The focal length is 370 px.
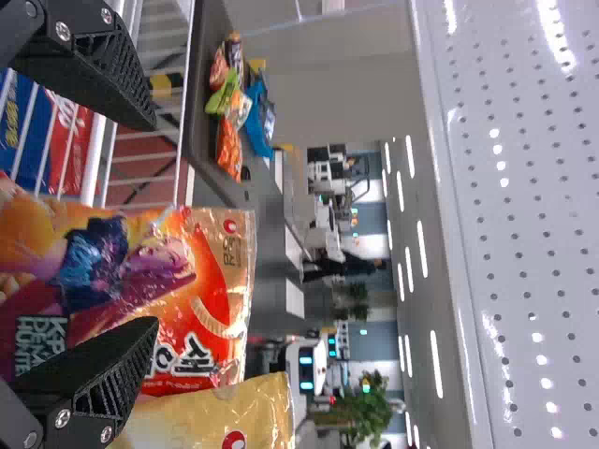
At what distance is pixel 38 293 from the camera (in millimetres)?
236

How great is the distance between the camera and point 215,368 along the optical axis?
27.0 cm

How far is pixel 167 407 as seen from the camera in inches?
9.55

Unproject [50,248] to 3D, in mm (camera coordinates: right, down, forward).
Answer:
(-172, 18, 248)

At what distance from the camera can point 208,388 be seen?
26.3 centimetres

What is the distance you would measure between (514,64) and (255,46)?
176.0 cm

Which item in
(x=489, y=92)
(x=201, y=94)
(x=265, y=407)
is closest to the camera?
(x=265, y=407)

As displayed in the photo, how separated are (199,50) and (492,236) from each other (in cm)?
115.3

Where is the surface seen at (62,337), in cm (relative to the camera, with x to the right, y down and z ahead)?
(-15.2, 7.3, 23.0)

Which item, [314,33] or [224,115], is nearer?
[224,115]

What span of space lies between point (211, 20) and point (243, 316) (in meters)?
1.30

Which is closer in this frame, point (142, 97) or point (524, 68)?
point (142, 97)

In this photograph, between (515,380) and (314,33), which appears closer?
(515,380)

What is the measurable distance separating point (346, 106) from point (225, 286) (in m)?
1.99

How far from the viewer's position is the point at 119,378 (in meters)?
0.12

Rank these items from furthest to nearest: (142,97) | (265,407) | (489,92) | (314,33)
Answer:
(314,33) > (489,92) > (265,407) > (142,97)

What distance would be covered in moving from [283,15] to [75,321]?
6.173 feet

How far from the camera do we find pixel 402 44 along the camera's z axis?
5.765 ft

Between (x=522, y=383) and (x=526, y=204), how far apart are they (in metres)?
0.14

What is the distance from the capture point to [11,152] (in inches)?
13.10

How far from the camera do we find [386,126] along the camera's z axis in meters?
2.30

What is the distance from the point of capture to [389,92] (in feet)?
6.60

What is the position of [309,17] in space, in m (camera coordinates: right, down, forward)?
(0.027, -1.000, 1.780)
